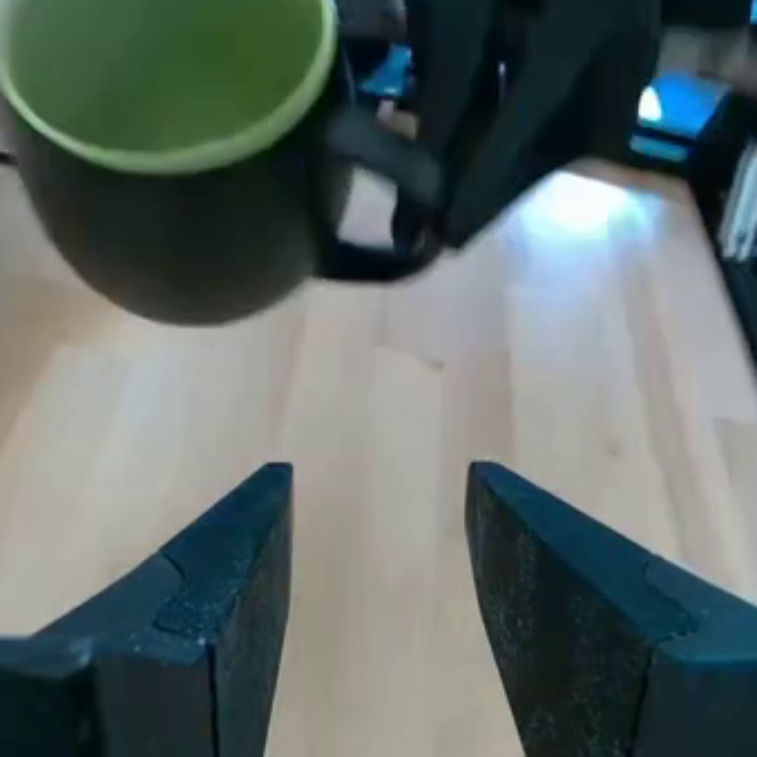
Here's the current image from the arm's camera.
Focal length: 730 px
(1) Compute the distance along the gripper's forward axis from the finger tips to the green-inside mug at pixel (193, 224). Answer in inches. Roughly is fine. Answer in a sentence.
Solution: Along the gripper's pointing direction, the green-inside mug at pixel (193, 224) lies ahead of the fingertips by 3 inches.
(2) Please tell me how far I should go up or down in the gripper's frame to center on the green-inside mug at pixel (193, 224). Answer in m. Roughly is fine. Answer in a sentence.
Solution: In the gripper frame, the vertical correction needed to align with the green-inside mug at pixel (193, 224) is 0.03 meters up.
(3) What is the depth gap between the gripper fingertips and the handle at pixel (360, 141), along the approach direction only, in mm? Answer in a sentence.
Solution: Along the gripper's pointing direction, the handle at pixel (360, 141) lies ahead of the fingertips by 99 millimeters.
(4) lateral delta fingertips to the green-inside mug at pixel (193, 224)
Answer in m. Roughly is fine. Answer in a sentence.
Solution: The side offset from the fingertips to the green-inside mug at pixel (193, 224) works out to 0.04 meters to the left.
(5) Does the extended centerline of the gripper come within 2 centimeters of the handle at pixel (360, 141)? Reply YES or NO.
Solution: NO
